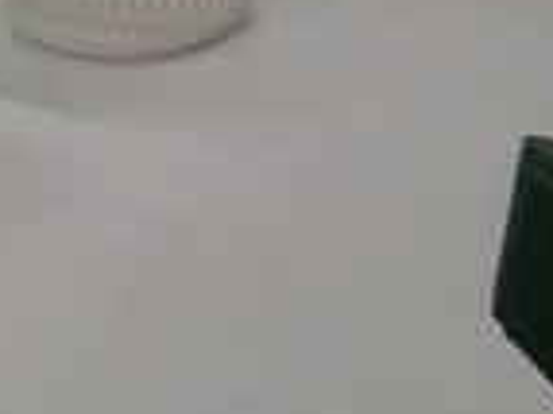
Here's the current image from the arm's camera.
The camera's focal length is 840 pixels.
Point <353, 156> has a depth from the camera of 30.0 cm.
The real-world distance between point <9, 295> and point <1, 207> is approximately 4.9 cm.
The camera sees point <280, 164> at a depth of 29.8 cm.
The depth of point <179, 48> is 37.5 cm.
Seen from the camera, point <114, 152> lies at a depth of 30.6 cm.
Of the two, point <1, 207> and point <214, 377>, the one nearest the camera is point <214, 377>.
